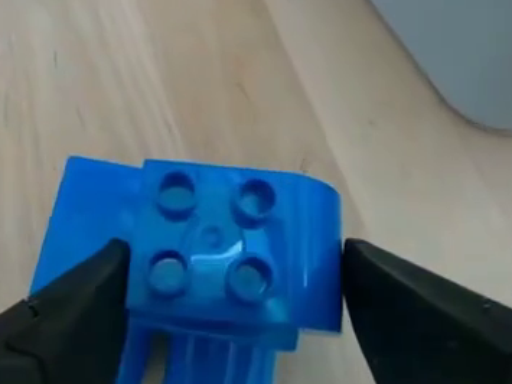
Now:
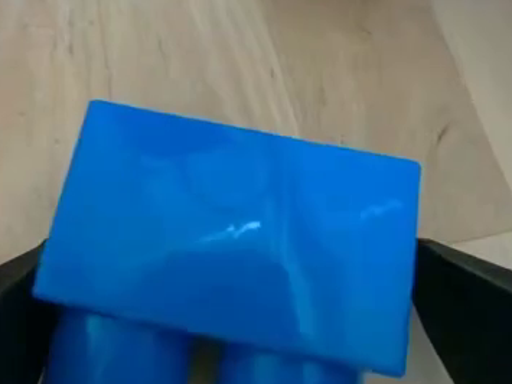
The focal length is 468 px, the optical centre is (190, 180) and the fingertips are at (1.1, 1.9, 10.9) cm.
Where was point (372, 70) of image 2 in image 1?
[248, 119]
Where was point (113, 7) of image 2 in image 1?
[38, 81]
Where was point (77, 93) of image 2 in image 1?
[12, 152]
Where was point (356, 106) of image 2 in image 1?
[237, 150]
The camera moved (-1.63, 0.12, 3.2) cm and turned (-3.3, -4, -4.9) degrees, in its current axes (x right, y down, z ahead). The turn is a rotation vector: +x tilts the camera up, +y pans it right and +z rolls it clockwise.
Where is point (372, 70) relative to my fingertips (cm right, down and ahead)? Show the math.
Same point in image 1: (248, 119)
Lens distortion: small
Corrected for the turn = (248, 119) rotated by (3.3, 4, 4.9) degrees = (288, 97)
Disparity in x = 288 − 372 = -84 px
Pixels from centre = 288 − 190 = 98 px
Depth = (focal length × move right − pixels from centre × move ahead) / disparity = (468 × (-1.63) − 98 × 3.2) / (-84) = (-762.84 − 313.6) / (-84) = -1076.44 / (-84) = 12.8 cm
Right of the camera = (x − centre x) × depth / focal length = (372 − 190) × 12.8 / 468 = 5.0 cm
Down from the camera = (y − centre y) × depth / focal length = (70 − 180) × 12.8 / 468 = -3.0 cm
Offset = (right, down, depth) − fingertips = (5.0, -3.0, 12.8) − (1.1, 1.9, 10.9) = (3.9, -4.9, 1.9) cm
If I closed now, would that point be between the fingertips? no
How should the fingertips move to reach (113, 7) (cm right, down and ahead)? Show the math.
Same point in image 1: (38, 81)
Lens distortion: small
Corrected for the turn = (38, 81) rotated by (3.3, 4, 4.9) degrees = (81, 43)
Disparity in y = 43 − 7 = 36 px
Pixels from centre = 43 − 180 = -137 px
Depth = (focal length × move down − pixels from centre × move ahead) / disparity = (468 × 0.12 − (-137) × 3.2) / 36 = (56.16 − (-438.4)) / 36 = 494.56 / 36 = 13.7 cm
Right of the camera = (x − centre x) × depth / focal length = (113 − 190) × 13.7 / 468 = -2.3 cm
Down from the camera = (y − centre y) × depth / focal length = (7 − 180) × 13.7 / 468 = -5.1 cm
Offset = (right, down, depth) − fingertips = (-2.3, -5.1, 13.7) − (1.1, 1.9, 10.9) = (-3.4, -7.0, 2.8) cm
If I closed now, would that point be between the fingertips? no
